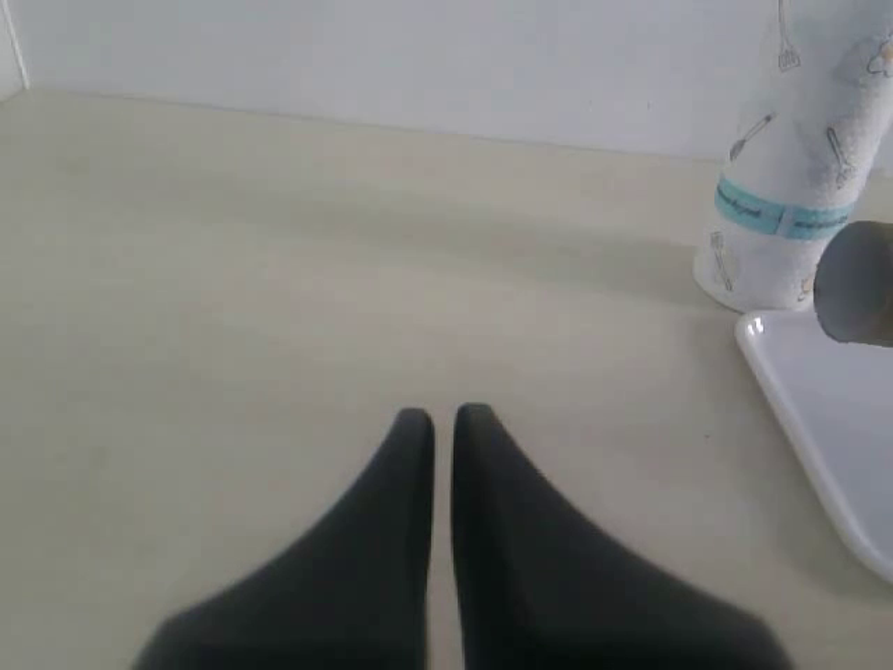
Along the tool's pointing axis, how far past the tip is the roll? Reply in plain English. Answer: In the gripper's forward direction, the gap from the tips to the roll measures 29.2 cm.
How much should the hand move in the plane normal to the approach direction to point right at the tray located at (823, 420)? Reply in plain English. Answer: In the gripper frame, pointing the fingers straight at the tray located at (823, 420) calls for a shift of 19.2 cm to the right and 10.8 cm down.
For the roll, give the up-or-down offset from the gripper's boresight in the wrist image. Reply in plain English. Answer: From the hand camera's perspective, the roll is offset from the gripper centerline by 0.6 cm up.
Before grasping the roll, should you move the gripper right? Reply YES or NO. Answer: YES
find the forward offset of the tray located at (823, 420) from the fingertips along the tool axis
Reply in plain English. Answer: The forward distance from the fingertips along the approach axis to the tray is 21.0 cm.
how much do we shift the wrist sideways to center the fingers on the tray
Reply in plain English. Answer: Laterally, the tray lies away from the gripper tips by 19.2 cm to the right.
